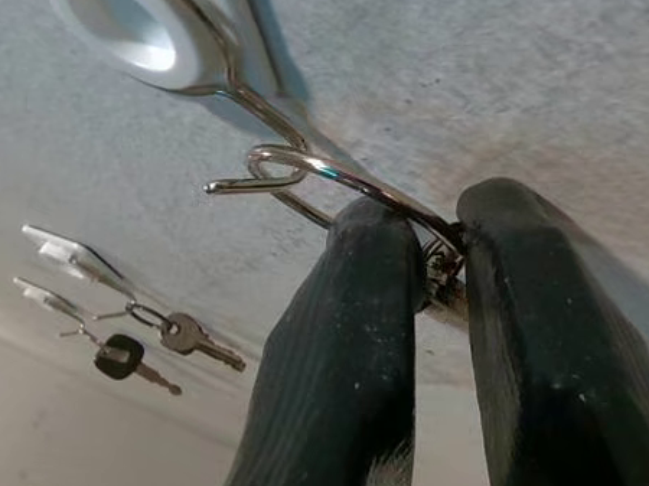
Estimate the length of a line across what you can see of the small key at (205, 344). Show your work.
Real span ≈ 4.9 cm
Edge pixels: (164, 324), (244, 364)
Span in the image = sqrt((244 - 164)^2 + (364 - 324)^2) = 89 px
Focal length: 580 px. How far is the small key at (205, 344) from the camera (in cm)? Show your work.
Distance = focal length * real span / span in the image = 580 * 4.9 / 89 = 31.9 cm
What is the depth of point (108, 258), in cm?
28.5
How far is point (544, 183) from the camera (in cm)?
10.3
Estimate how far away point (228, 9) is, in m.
0.09
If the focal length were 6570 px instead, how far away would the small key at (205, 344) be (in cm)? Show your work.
Distance = focal length * real span / span in the image = 6570 * 4.9 / 89 = 361.7 cm
